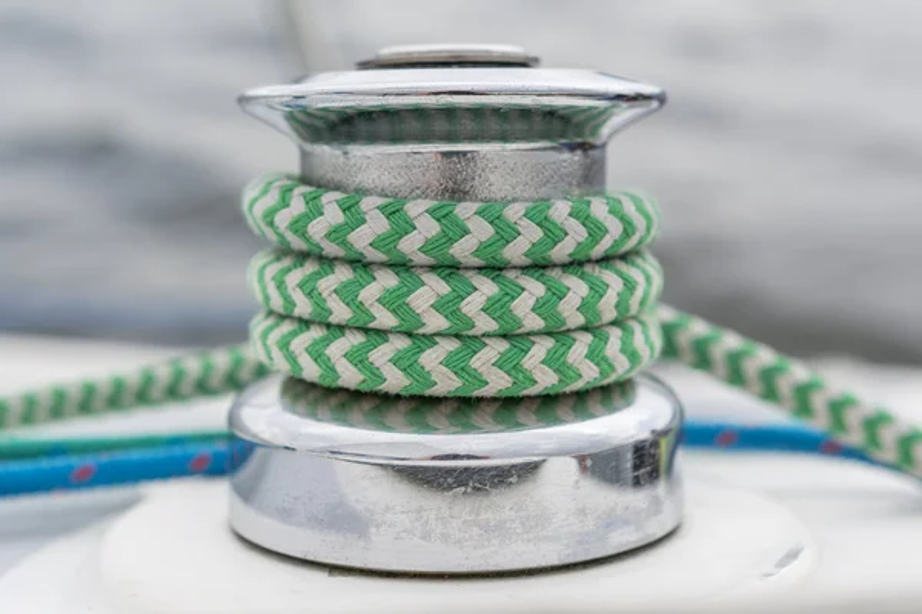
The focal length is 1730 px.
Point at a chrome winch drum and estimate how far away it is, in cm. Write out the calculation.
Position in the image: (434, 442)
Edges: (452, 571), (457, 46)
Span in pixels = sqrt((457 - 452)**2 + (571 - 46)**2) = 525 px
Actual span ~ 14.5 cm
Distance = focal length * actual span / span in pixels = 1730 * 14.5 / 525 = 47.8 cm
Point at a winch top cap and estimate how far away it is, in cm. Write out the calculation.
Position in the image: (452, 102)
Edges: (240, 102), (664, 99)
Span in pixels = sqrt((664 - 240)**2 + (102 - 99)**2) = 424 px
Actual span ~ 11.7 cm
Distance = focal length * actual span / span in pixels = 1730 * 11.7 / 424 = 47.7 cm
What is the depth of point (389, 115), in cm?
47.8
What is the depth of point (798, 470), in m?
0.63
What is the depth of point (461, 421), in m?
0.48
